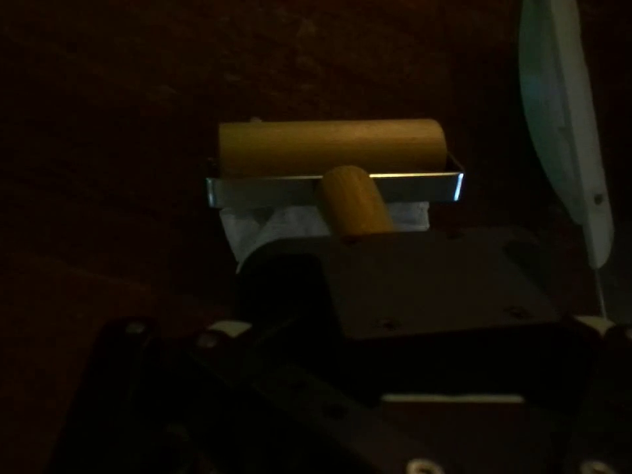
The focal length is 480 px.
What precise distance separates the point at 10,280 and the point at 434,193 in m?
0.225

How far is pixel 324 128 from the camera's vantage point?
0.713 ft

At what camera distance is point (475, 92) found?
29.0cm

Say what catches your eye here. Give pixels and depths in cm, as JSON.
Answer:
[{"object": "barrel", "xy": [331, 145], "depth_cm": 21.5}]

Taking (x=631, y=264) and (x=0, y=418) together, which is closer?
(x=0, y=418)

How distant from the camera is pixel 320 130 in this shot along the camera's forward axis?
8.54 inches

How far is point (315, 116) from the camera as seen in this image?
0.898ft

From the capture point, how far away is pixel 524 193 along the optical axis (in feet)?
0.998

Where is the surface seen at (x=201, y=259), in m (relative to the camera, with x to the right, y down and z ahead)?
(-0.065, 0.013, 0.272)

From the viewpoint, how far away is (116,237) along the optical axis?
0.262 metres

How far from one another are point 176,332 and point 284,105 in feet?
0.468

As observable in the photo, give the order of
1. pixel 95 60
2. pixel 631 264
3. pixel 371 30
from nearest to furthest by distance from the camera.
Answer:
pixel 95 60
pixel 371 30
pixel 631 264

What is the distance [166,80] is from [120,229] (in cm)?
8.4

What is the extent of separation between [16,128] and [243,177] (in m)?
0.131

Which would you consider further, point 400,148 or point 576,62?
point 576,62

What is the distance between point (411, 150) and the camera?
0.719 feet

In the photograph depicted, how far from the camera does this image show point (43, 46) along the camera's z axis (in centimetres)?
24.3

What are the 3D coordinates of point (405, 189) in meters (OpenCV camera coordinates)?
(0.041, -0.022, 0.222)
